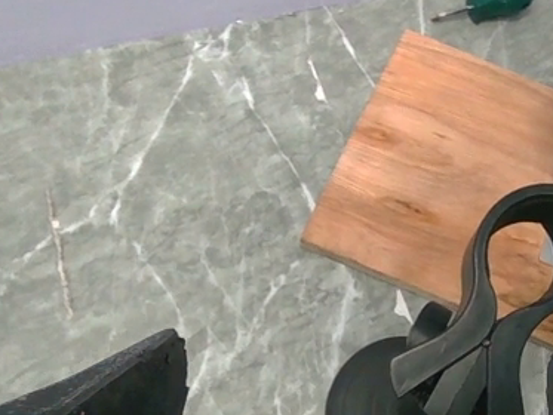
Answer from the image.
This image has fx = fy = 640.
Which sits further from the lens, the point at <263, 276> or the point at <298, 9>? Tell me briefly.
I'd go with the point at <298, 9>.
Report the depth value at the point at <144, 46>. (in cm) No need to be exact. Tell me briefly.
It's about 57 centimetres away.
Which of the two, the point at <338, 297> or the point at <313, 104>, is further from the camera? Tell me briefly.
The point at <313, 104> is further.
